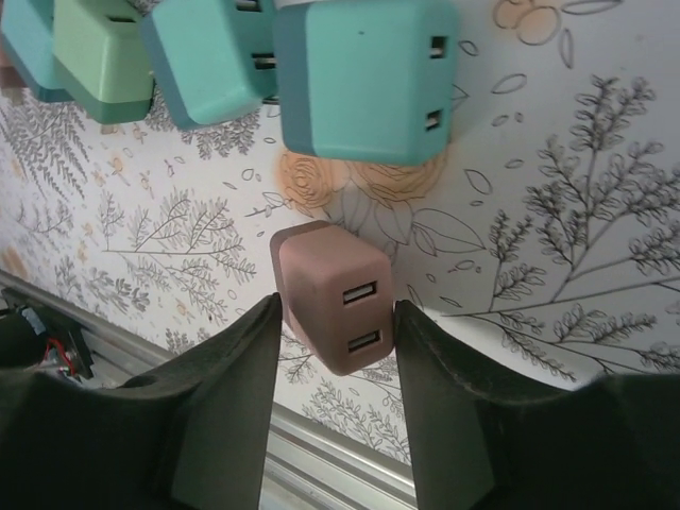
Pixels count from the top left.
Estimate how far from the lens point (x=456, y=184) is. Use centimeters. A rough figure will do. 13cm
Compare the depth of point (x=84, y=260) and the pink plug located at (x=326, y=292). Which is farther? Point (x=84, y=260)
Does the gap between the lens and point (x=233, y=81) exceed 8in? No
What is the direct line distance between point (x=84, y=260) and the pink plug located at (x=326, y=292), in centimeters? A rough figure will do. 30cm
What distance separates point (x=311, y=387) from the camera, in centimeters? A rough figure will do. 22cm
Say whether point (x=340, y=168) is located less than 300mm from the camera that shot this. Yes
